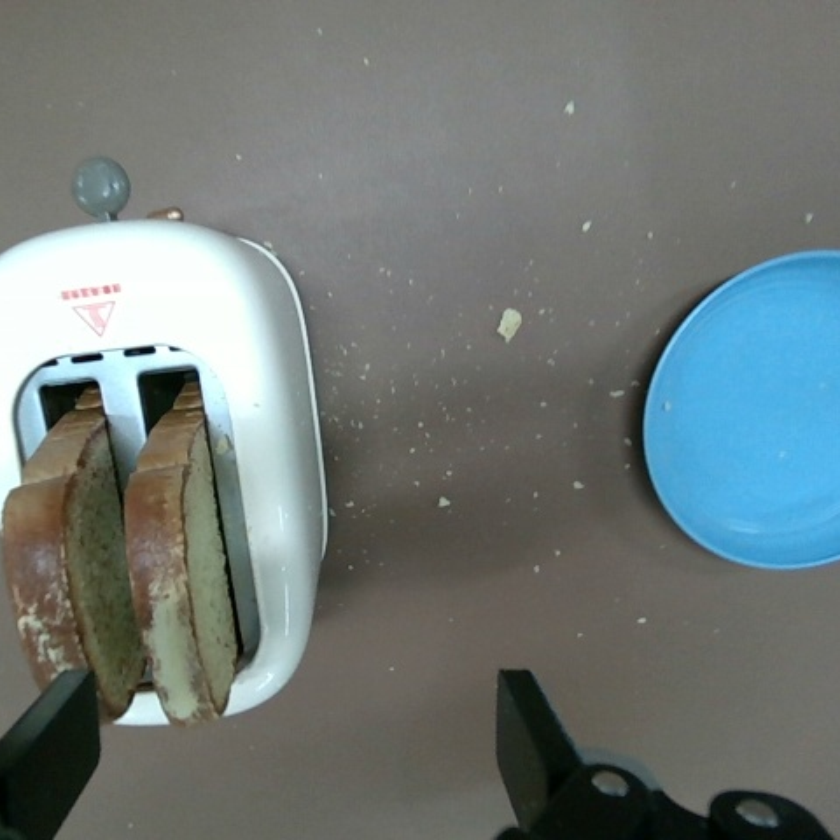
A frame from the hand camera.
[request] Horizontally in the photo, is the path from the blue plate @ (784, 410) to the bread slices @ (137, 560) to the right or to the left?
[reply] Left.
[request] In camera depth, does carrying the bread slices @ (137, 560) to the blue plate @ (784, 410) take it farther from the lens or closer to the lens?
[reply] Farther.
